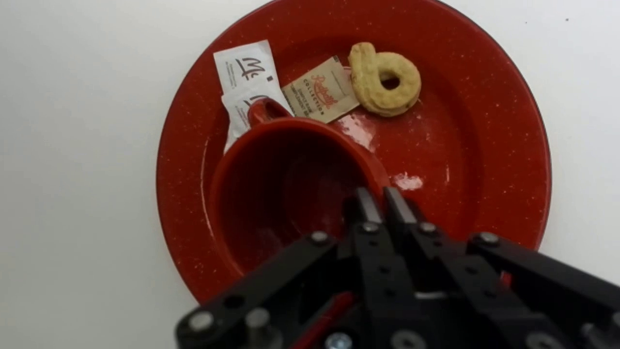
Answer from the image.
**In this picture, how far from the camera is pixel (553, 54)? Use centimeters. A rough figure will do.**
24 cm

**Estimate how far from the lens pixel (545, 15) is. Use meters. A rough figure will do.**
0.24 m

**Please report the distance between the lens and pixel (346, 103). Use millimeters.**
254 mm

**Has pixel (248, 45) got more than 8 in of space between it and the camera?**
yep

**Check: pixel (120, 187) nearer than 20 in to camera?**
yep

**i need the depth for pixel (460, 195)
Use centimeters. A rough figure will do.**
24 cm

